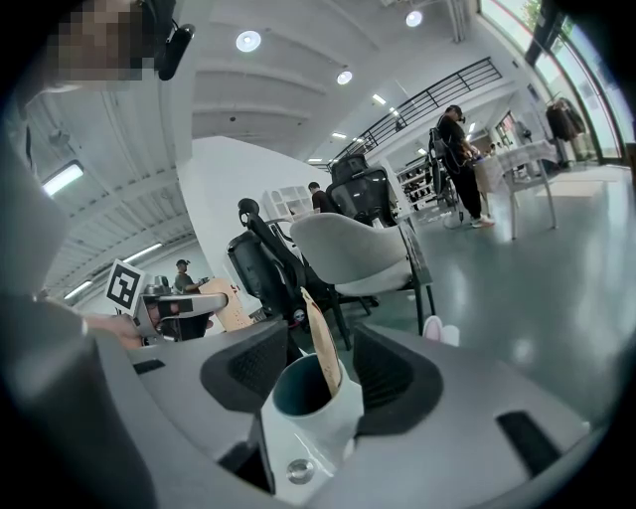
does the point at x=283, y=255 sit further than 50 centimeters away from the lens yes
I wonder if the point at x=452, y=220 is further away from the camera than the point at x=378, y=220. yes
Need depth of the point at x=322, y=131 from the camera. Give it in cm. 492 centimeters
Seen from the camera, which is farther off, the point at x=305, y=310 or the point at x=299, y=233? the point at x=305, y=310
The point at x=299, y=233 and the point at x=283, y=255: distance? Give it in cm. 44 centimeters
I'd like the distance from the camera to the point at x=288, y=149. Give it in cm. 601 centimeters
